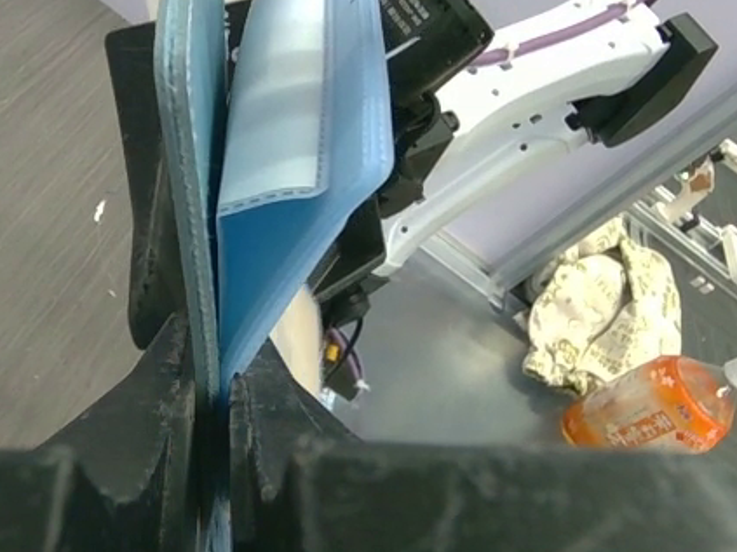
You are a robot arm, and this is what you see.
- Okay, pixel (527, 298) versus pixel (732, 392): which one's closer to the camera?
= pixel (732, 392)
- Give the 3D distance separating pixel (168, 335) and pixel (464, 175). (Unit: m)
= 0.494
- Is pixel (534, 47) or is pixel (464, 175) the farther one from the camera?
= pixel (464, 175)
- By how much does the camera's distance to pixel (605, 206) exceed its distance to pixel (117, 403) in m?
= 0.825
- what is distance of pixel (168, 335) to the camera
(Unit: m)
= 0.119
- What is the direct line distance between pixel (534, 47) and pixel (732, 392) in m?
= 0.540
